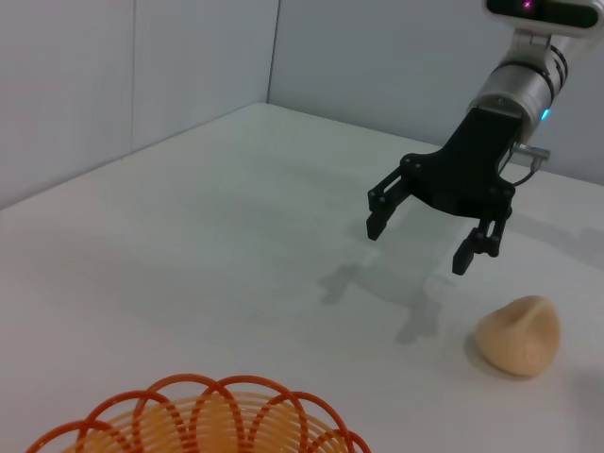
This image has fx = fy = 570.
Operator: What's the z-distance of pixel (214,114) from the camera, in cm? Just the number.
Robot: 81.9
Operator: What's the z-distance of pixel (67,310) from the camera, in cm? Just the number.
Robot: 40.0
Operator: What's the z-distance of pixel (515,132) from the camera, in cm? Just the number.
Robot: 42.8
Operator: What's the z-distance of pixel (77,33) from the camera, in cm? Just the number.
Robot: 52.4
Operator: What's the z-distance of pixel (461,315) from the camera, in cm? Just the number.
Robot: 48.1
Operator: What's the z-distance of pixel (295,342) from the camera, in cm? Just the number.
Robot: 41.0
